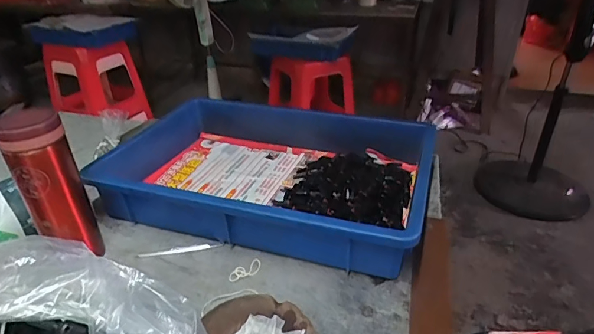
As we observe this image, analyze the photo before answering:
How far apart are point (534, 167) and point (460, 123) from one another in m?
0.714

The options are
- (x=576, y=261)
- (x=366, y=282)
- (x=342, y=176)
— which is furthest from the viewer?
(x=576, y=261)

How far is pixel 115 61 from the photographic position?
2145 millimetres

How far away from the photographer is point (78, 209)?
0.475 meters

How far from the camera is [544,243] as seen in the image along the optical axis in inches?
57.72

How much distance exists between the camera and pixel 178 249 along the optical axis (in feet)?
1.698

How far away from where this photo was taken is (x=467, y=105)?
7.777ft

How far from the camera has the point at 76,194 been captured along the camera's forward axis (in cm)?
47.0

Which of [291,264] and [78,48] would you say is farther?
[78,48]

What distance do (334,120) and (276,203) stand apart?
176 millimetres

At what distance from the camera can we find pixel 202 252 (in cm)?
51.2

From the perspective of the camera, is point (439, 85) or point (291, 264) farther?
point (439, 85)

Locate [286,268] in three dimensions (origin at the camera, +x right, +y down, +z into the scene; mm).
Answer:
(-12, 119, 483)

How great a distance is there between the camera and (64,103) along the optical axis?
2196 mm

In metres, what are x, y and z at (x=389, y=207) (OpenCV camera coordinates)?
(0.125, 0.054, 0.555)

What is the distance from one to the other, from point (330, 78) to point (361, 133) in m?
1.528

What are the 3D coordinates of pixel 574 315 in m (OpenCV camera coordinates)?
(0.791, 0.424, 1.177)

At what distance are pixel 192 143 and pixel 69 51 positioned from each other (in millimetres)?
1617

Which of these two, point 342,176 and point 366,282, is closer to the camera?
point 366,282

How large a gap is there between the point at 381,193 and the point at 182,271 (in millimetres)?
275

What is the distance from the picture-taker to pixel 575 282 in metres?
1.284

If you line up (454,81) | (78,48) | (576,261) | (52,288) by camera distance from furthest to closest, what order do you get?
(454,81), (78,48), (576,261), (52,288)

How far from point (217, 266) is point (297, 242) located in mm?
106
